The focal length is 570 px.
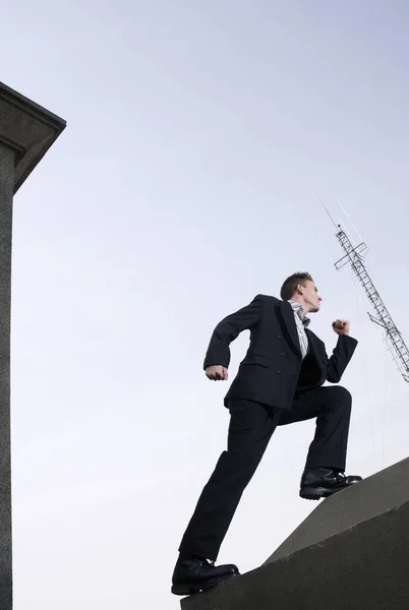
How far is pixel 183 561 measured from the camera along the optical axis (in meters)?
2.70

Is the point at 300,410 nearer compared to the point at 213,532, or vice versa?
the point at 213,532

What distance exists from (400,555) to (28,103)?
3184mm

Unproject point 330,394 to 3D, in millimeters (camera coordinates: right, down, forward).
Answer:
(746, 534, 3379)

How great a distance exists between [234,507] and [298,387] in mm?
903

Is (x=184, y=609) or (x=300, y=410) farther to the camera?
(x=300, y=410)

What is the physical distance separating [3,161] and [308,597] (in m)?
2.93

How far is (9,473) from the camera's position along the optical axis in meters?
2.73

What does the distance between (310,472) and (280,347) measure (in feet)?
2.37

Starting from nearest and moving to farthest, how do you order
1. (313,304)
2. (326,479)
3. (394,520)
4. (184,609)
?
(394,520), (184,609), (326,479), (313,304)

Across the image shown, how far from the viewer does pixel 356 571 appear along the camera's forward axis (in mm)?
2018

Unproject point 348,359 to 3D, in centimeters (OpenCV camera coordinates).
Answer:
(92, 35, 364)

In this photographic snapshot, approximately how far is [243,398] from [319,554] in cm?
107

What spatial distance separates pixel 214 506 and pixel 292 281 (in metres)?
1.65

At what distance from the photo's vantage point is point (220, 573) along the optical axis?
2568 mm

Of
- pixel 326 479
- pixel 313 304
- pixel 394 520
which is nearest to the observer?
pixel 394 520

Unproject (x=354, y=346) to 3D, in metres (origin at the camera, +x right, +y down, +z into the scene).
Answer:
(0.97, 0.27, 3.70)

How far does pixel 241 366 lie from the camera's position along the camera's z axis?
3266 millimetres

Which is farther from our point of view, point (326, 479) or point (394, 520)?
point (326, 479)

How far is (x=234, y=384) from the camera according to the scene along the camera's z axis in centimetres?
320

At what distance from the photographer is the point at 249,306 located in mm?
3455

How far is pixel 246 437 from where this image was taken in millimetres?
2980

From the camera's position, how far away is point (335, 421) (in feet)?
10.8
